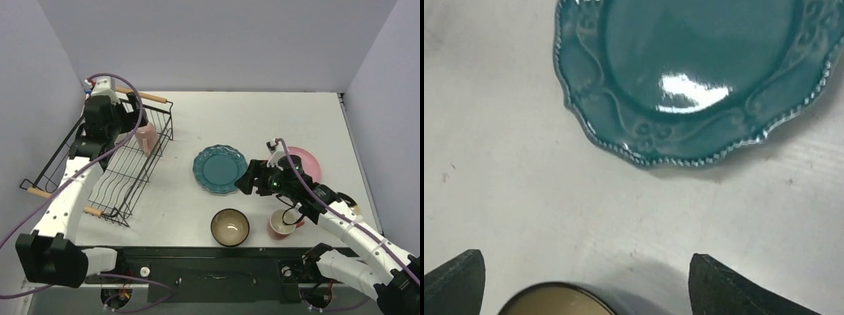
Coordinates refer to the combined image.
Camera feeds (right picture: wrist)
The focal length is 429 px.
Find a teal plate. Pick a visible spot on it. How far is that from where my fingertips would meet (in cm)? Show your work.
Where the fingertips would meet: pixel (585, 258), depth ~ 14.9 cm
Teal plate: pixel (707, 59), depth ~ 27.9 cm
Ahead = object depth - fingertip depth = 27.9 - 14.9 = 13.0 cm
Right of the fingertips ~ 7.7 cm
Down from the fingertips ~ -11.4 cm
Distance = sqrt(ahead**2 + right**2 + down**2) = sqrt(13.0**2 + 7.7**2 + (-11.4)**2) = 18.9 cm
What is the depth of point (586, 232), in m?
0.332
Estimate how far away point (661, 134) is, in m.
0.285
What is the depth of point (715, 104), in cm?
27.4
